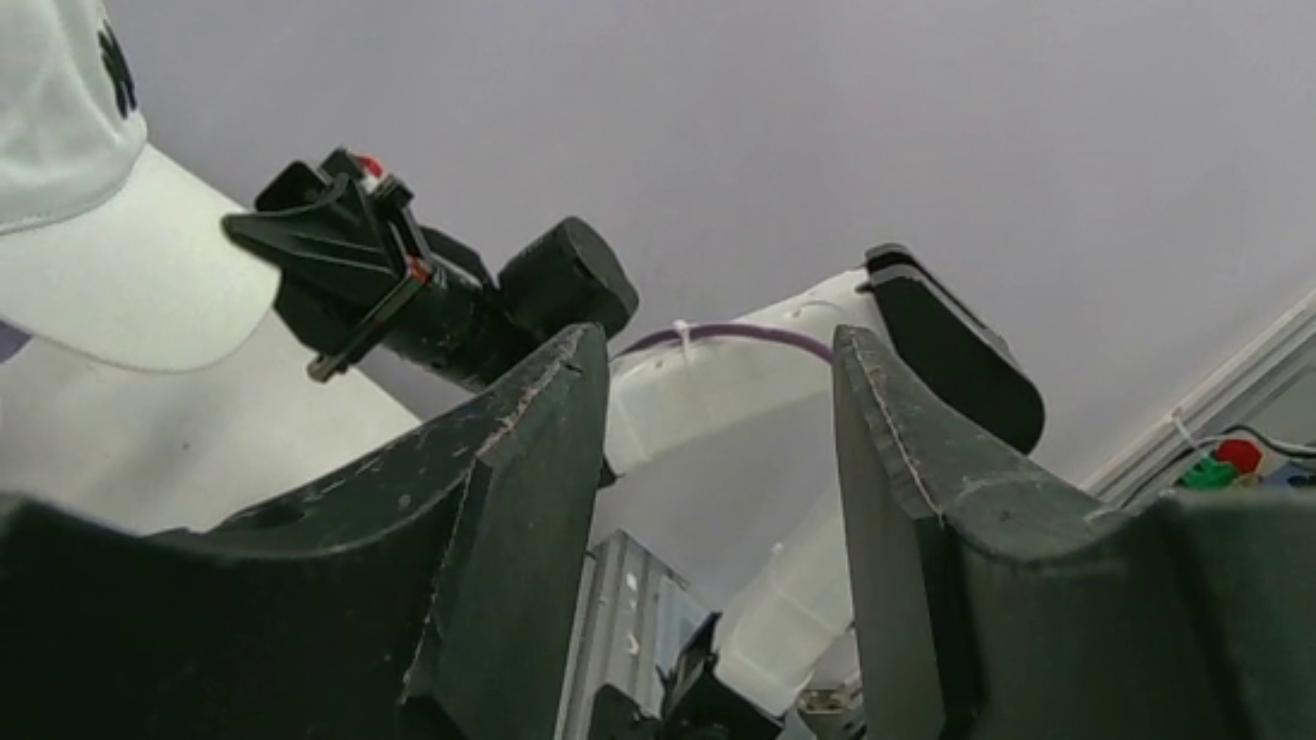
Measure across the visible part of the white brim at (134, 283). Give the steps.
Physical size ≈ 7.6 cm
Endpoints: (44, 338), (220, 231)
Size in pixels = √((220 − 44)² + (338 − 231)²) = 206 px
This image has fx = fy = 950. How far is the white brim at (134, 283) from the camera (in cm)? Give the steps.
Depth = focal length × physical size / size in pixels = 950 × 7.6 / 206 = 35.0 cm
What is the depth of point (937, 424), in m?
0.10
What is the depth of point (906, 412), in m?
0.10
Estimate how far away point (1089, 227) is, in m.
0.82
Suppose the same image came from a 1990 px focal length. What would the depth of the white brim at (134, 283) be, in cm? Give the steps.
Depth = focal length × physical size / size in pixels = 1990 × 7.6 / 206 = 73.4 cm
